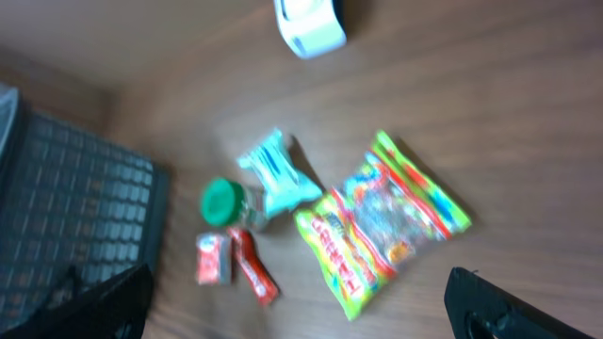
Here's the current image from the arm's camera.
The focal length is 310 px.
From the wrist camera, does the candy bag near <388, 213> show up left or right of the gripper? right
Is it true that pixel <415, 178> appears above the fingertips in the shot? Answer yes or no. Yes
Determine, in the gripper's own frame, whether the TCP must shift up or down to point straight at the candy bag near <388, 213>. Down
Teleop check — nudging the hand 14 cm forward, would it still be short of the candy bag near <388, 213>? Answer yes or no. Yes
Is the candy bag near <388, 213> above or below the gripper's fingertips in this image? Above
